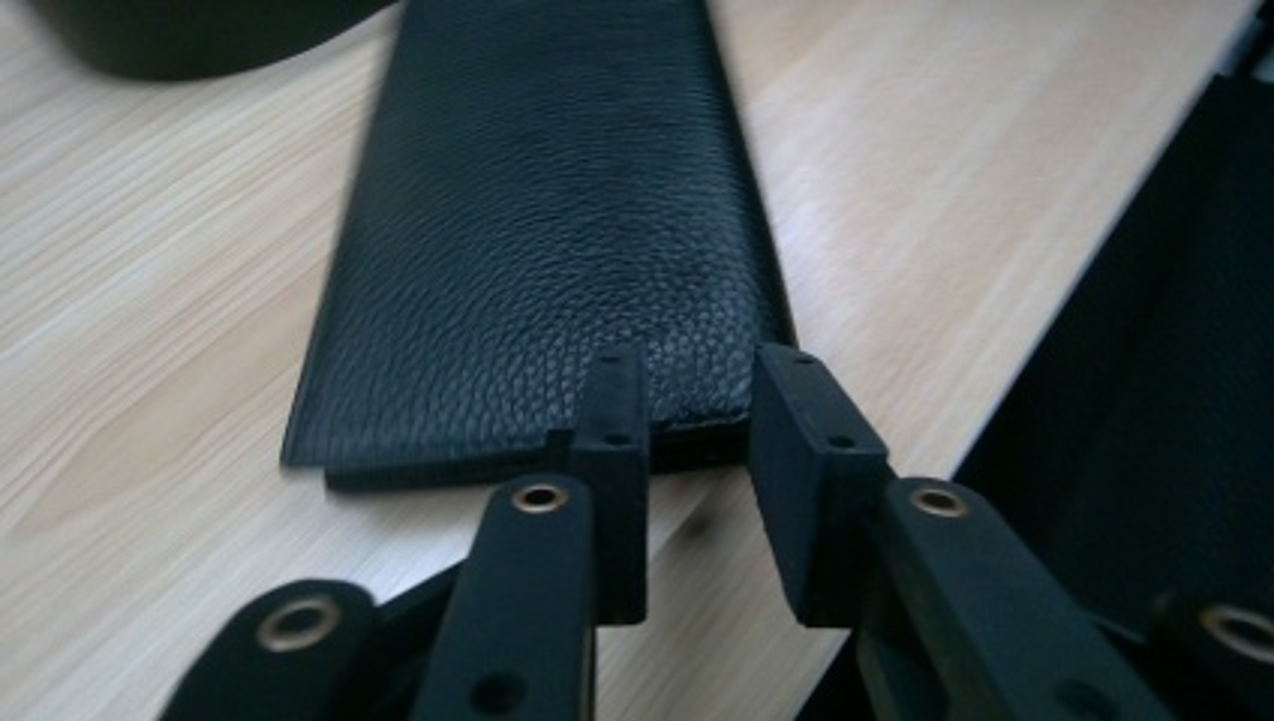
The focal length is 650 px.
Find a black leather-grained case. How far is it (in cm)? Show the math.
Position in the image: (554, 235)
Edge pixels: (341, 244), (770, 244)
Span in the image = 770 - 341 = 429 px
Physical span: about 9.8 cm
Distance = focal length * physical span / span in the image = 650 * 9.8 / 429 = 14.8 cm
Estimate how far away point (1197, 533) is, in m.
0.117
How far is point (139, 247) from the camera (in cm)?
17.9
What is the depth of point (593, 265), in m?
0.141
